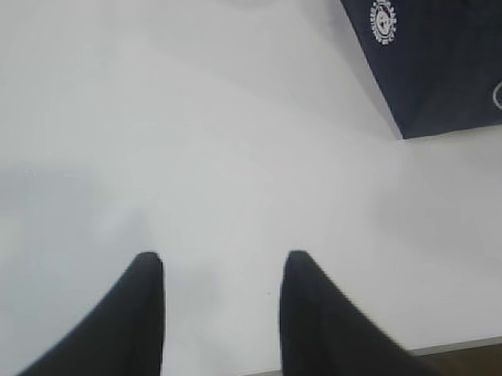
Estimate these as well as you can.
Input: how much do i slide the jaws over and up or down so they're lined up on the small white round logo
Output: Right by 112 millimeters; up by 23 millimeters
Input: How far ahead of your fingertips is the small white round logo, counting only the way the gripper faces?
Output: Around 277 millimeters
